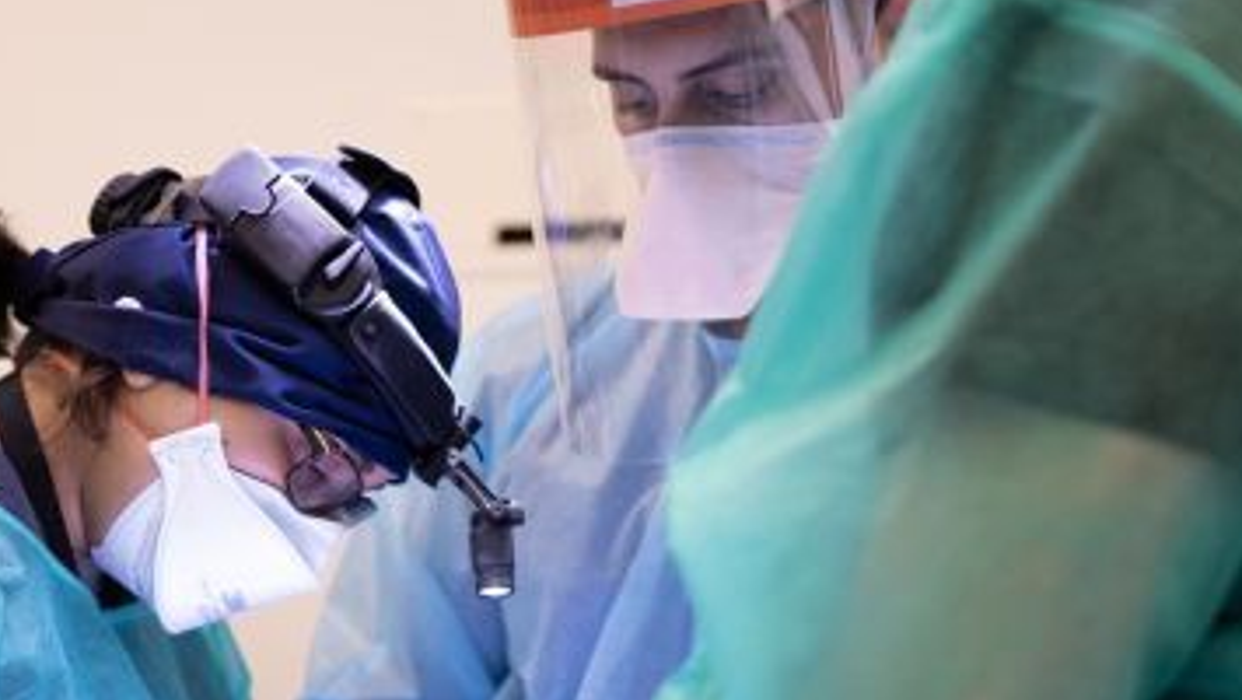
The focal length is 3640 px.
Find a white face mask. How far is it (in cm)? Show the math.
Location: (211, 537)
Endpoints: (113, 523), (334, 551)
Size in the image = sqrt((334 - 113)^2 + (551 - 523)^2) = 223 px
Physical size: about 14.0 cm
Distance = focal length * physical size / size in the image = 3640 * 14.0 / 223 = 228.5 cm
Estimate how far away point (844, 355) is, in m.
1.572
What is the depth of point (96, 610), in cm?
230.0
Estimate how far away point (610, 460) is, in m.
2.414
